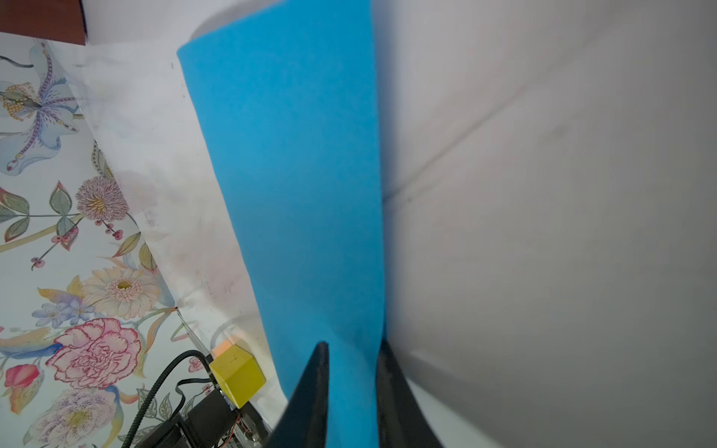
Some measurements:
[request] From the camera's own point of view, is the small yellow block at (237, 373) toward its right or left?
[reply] left
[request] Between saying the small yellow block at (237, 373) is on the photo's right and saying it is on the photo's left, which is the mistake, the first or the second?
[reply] the first
